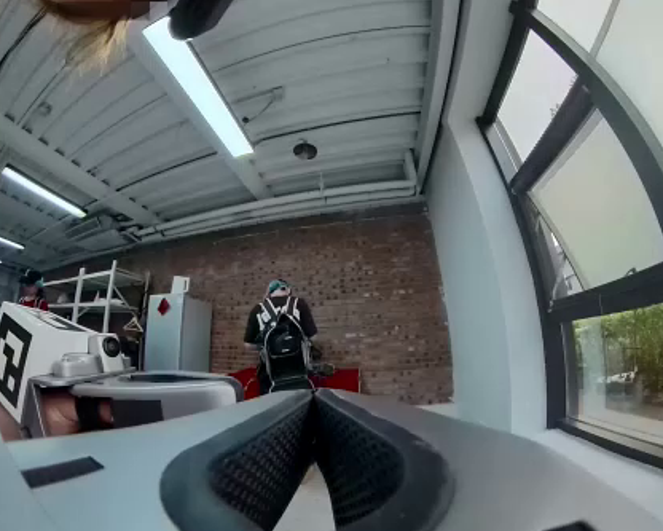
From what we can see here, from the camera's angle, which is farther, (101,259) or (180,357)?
(101,259)

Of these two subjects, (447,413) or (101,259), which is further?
(101,259)

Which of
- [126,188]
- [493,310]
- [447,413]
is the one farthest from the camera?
[126,188]

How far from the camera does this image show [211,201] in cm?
283.4

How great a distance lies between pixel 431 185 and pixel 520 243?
1.320 meters

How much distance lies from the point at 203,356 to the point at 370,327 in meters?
1.815

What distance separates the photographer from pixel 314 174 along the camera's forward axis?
261.5 cm

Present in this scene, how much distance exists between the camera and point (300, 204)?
2.530m

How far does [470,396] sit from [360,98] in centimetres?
255.3

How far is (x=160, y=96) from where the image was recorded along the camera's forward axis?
1396mm

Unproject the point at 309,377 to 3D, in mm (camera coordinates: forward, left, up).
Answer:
(1608, 149, -792)

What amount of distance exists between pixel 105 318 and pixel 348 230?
3.068m

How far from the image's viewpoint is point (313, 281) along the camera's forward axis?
2.582 meters

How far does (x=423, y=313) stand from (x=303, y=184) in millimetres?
1955

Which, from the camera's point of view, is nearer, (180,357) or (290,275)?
(180,357)

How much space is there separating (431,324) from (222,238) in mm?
2635

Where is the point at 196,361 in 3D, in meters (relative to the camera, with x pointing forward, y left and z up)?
(2.204, 1.400, -1.003)

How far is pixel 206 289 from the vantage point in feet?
8.893

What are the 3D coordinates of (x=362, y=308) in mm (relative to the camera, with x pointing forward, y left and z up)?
(2432, -320, -440)

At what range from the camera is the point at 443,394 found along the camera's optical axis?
206.7 centimetres

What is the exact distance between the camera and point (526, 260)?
125.4cm

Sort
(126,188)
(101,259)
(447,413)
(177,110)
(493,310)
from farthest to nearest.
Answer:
(101,259) > (126,188) > (447,413) > (177,110) > (493,310)

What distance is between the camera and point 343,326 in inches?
94.91
